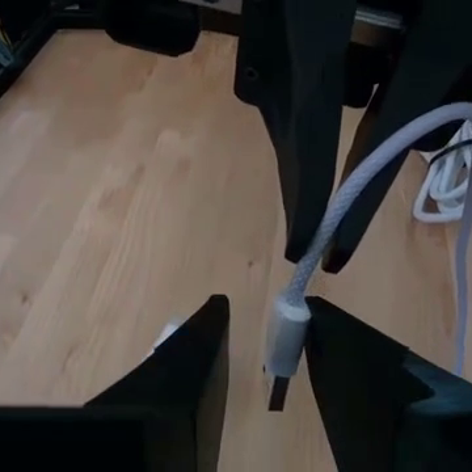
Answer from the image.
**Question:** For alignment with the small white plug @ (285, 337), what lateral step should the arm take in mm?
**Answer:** right 5 millimeters

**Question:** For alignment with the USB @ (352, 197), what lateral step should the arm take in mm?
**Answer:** right 18 millimeters

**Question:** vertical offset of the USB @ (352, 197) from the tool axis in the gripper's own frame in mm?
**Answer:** up 32 millimeters

